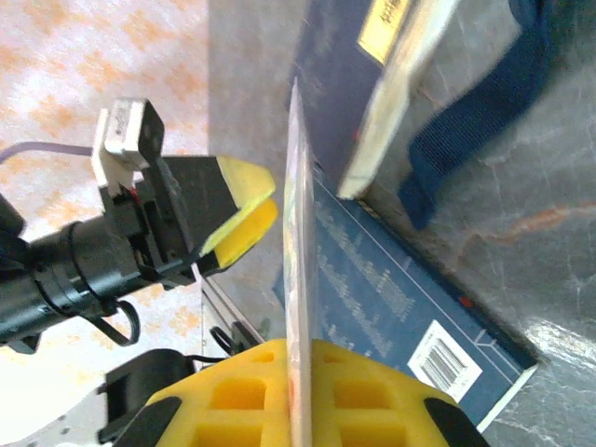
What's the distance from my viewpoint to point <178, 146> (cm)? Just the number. 61.6
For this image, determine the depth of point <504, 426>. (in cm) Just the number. 15.3
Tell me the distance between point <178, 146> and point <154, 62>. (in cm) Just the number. 13.6
